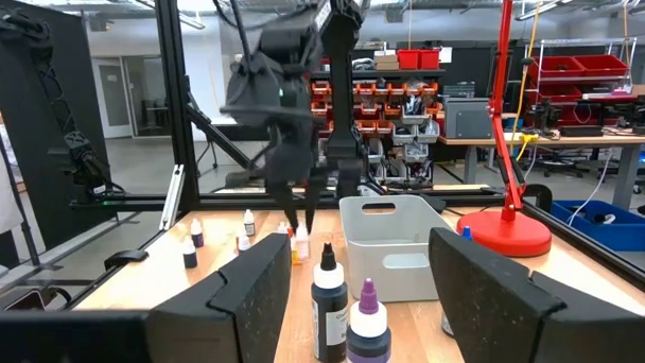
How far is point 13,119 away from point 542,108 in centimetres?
364.3

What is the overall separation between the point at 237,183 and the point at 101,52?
5707 mm

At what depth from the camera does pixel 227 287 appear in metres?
0.066

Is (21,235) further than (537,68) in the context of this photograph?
No

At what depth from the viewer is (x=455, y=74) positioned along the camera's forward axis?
4603mm

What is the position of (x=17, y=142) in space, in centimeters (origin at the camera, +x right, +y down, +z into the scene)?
(-185.1, -23.5, 209.0)

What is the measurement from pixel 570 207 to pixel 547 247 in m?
2.639

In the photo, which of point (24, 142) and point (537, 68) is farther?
point (537, 68)

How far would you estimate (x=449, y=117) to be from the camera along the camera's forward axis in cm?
229.8

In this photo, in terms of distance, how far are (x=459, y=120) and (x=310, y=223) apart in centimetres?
209.5

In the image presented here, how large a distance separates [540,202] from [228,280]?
84.3 centimetres

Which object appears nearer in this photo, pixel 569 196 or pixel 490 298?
pixel 490 298

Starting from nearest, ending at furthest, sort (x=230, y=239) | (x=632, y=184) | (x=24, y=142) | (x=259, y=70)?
(x=259, y=70)
(x=230, y=239)
(x=24, y=142)
(x=632, y=184)

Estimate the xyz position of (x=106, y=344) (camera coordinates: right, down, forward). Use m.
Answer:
(-0.022, 0.017, 0.035)

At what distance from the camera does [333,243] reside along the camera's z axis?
59.8cm

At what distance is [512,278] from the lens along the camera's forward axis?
0.070 metres

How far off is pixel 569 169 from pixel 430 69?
2.936 meters

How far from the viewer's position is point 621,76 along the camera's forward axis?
3.456 m

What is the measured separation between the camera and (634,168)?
2520 millimetres

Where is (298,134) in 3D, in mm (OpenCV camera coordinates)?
(-28, -57, 413)

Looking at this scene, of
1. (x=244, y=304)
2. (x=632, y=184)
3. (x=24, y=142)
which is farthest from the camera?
(x=632, y=184)

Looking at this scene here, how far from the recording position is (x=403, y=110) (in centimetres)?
227.8

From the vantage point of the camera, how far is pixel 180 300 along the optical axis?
6.1 cm
